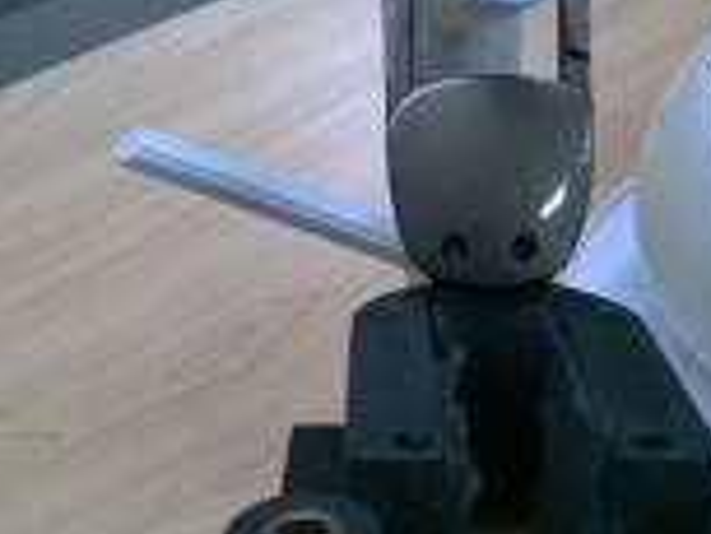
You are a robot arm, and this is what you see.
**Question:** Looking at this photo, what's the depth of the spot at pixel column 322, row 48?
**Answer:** 456 millimeters

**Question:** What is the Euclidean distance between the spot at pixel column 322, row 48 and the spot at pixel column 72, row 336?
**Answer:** 181 millimeters

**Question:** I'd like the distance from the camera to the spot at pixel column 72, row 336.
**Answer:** 350 millimeters

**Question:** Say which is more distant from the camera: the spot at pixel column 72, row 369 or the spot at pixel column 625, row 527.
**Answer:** The spot at pixel column 72, row 369

